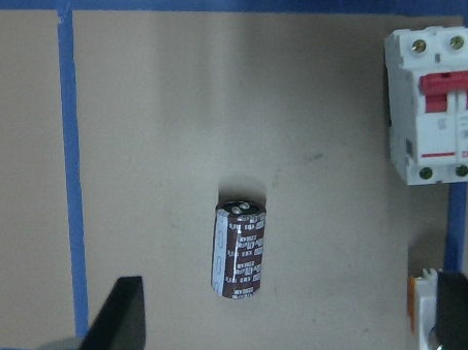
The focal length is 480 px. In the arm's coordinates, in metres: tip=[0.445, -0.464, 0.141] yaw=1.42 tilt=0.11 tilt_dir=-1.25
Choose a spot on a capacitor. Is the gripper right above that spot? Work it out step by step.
Capacitor: pixel (240, 247)
Going straight down, the gripper lands at: (290, 172)
Error right in the image: about -0.028 m
Error up in the image: about -0.040 m
Image right, in the arm's axes = (cos(yaw), sin(yaw)) = (cos(1.42), sin(1.42)) = (0.150, 0.989)
Image up, in the arm's axes = (-sin(yaw), cos(yaw)) = (-0.989, 0.150)
Move = error right * image right + error up * image up = -0.028 * (0.150, 0.989) + (-0.040) * (-0.989, 0.150) = (0.035, -0.034) m
New position = tip + move = (0.445, -0.464) + (0.035, -0.034) = (0.480, -0.498) m
Distance to move = sqrt(0.035^2 + (-0.034)^2) = 0.049 m
Lined up (within 0.02 m)? 0.049 >= 0.02, so no
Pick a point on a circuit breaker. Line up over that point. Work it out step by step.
Circuit breaker: pixel (439, 106)
Going straight down, the gripper lands at: (290, 172)
Error right in the image: about 0.074 m
Error up in the image: about 0.048 m
Image right, in the arm's axes = (cos(yaw), sin(yaw)) = (cos(1.42), sin(1.42)) = (0.150, 0.989)
Image up, in the arm's axes = (-sin(yaw), cos(yaw)) = (-0.989, 0.150)
Move = error right * image right + error up * image up = 0.074 * (0.150, 0.989) + 0.048 * (-0.989, 0.150) = (-0.036, 0.080) m
New position = tip + move = (0.445, -0.464) + (-0.036, 0.080) = (0.409, -0.384) m
Distance to move = sqrt((-0.036)^2 + 0.080^2) = 0.088 m
Already lined up (within 0.02 m)? 0.088 >= 0.02, so no
